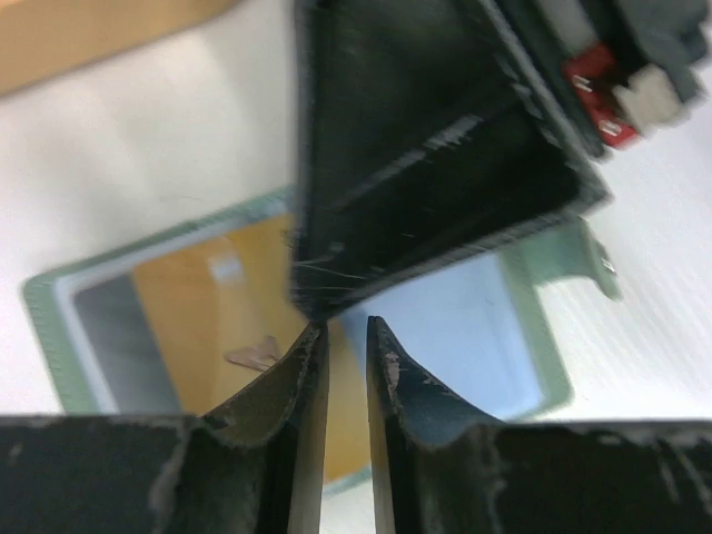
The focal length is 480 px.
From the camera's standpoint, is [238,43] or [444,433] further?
[238,43]

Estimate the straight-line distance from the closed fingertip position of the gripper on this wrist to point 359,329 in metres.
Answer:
0.009

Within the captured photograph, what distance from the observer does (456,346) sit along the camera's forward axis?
16.3cm

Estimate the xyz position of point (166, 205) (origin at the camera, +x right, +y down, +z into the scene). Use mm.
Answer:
(-64, -21, 161)

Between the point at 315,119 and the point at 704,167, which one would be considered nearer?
the point at 315,119

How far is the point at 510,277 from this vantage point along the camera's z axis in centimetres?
16.4

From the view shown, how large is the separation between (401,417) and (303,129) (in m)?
0.059

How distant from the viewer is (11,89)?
158 millimetres

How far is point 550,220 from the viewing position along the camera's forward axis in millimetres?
88

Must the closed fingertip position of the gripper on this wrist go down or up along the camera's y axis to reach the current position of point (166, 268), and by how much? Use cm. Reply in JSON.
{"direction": "up", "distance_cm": 1.9}

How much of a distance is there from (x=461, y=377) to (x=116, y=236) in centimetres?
12.5

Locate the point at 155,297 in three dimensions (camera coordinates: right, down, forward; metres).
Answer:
(-0.060, 0.009, 0.144)

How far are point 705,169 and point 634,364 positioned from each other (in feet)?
0.247

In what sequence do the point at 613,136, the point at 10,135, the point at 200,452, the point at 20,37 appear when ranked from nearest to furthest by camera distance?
the point at 200,452
the point at 613,136
the point at 20,37
the point at 10,135

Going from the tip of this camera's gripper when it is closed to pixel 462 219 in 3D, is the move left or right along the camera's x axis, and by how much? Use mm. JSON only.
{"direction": "right", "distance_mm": 25}

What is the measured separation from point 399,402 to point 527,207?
4.3 cm

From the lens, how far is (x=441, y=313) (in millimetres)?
162

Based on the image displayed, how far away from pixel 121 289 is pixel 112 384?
0.028 metres

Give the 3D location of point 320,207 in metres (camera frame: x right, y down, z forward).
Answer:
(-0.008, -0.013, 0.108)

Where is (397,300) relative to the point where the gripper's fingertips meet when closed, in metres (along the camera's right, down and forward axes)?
(0.017, -0.008, 0.011)

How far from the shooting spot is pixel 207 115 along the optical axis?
0.162m

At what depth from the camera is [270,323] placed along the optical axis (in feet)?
0.489

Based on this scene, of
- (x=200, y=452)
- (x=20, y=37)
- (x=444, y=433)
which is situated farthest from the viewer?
(x=20, y=37)

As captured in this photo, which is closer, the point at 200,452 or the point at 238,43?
the point at 200,452

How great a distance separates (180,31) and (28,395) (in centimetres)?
13.2

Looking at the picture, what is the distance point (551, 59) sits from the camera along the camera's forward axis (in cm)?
8.3

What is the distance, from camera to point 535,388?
6.39 inches
